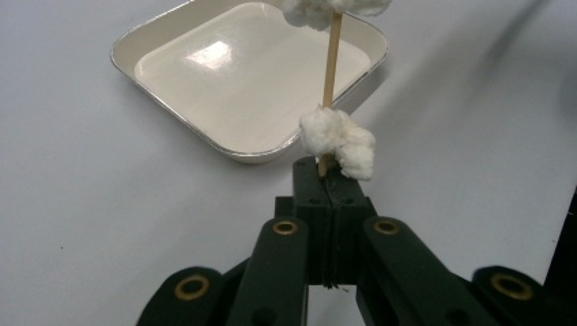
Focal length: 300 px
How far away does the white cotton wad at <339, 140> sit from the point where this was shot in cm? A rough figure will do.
~9 cm.
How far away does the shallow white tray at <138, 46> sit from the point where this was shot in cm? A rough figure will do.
~21 cm.
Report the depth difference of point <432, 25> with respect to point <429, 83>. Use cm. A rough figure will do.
~4 cm.
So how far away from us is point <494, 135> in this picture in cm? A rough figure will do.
~19 cm.
